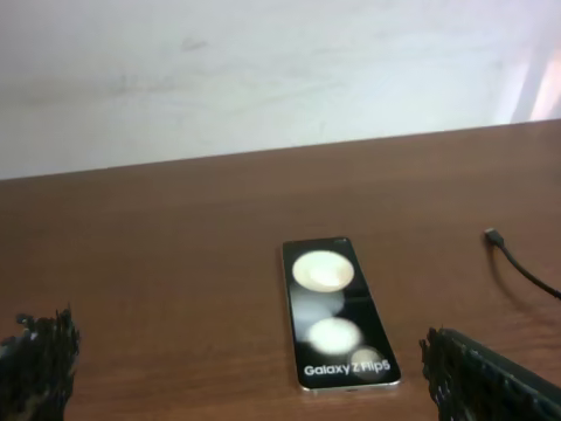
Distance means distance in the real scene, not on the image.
Query: Distance from point [216, 313] to point [491, 75]?
Result: 55.0 cm
Query: How far does point [345, 259] lie from the point of view of this shot?
Result: 37.1 cm
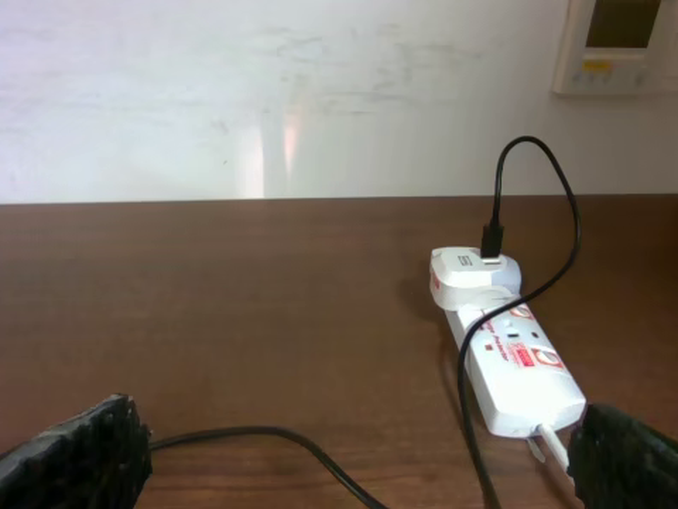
Query: Distance from point [434, 256] to point [451, 304]?
Result: 4.6 cm
Query: How far does point [534, 365] lie from the point of view of this shot?
Result: 30.7 cm
